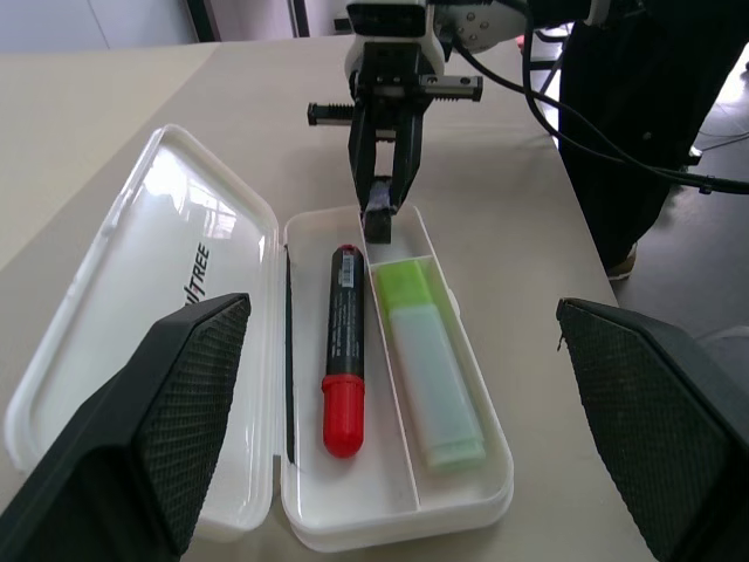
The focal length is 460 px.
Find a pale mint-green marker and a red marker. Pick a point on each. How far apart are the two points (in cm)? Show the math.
Pale mint-green marker: at (448, 430), depth ~ 18.3 cm
Red marker: at (344, 368), depth ~ 20.0 cm
Difference across the image ~ 4.7 cm
Depth difference = 20.0 - 18.3 = 1.7 cm
Distance = sqrt(difference across the image**2 + depth difference**2) = sqrt(4.7**2 + 1.7**2) = 5.0 cm
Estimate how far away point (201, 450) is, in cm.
7.4
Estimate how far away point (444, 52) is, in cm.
31.3
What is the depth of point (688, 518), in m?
0.062
